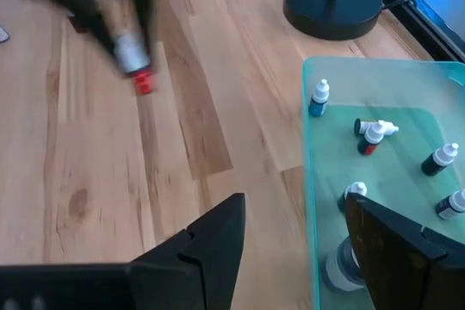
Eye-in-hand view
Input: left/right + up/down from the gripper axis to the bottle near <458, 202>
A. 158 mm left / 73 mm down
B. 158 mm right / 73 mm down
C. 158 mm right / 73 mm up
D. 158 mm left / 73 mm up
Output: B
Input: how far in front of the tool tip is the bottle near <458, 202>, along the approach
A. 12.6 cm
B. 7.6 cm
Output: A
